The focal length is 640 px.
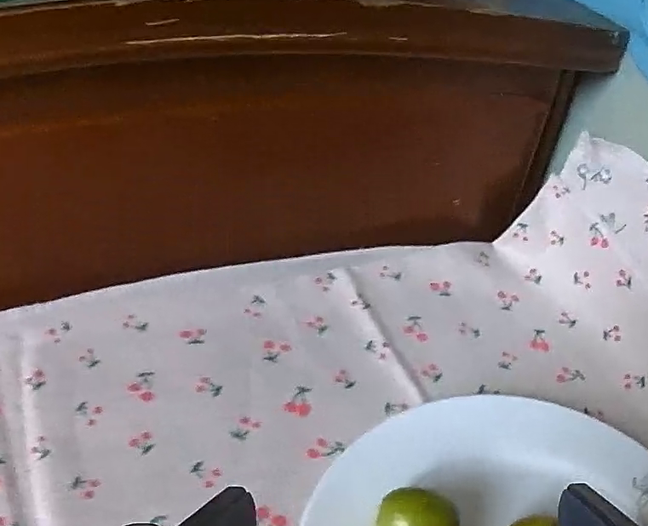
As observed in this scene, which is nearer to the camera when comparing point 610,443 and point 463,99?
point 610,443

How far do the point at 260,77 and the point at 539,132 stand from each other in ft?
0.63

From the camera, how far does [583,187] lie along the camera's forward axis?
1.238 feet

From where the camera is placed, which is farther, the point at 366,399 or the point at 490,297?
the point at 490,297

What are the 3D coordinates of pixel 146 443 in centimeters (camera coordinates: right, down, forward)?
(-8.2, 7.9, 27.2)

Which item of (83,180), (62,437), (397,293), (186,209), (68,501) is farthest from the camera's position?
(397,293)

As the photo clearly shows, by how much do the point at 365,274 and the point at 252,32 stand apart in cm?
16.4

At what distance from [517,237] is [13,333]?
0.31 meters

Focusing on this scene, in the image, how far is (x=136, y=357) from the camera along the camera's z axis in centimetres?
31.0

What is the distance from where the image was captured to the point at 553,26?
32.3 cm

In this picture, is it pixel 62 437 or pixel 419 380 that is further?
pixel 419 380

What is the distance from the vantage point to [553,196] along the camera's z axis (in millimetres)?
395

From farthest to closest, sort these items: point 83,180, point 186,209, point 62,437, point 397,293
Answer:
1. point 397,293
2. point 186,209
3. point 83,180
4. point 62,437

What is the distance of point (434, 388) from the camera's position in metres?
0.32

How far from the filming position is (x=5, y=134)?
0.27 meters

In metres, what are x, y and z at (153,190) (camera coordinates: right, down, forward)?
(-0.089, -0.039, 0.322)

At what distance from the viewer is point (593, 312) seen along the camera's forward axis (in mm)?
367

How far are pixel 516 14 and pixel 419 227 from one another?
0.15 m

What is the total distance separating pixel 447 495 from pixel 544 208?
215 millimetres

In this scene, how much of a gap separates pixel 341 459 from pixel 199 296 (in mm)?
132

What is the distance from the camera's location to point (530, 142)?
15.55 inches

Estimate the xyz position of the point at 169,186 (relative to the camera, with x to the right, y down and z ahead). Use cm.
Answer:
(-8.0, -4.0, 32.4)

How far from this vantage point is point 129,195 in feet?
1.04
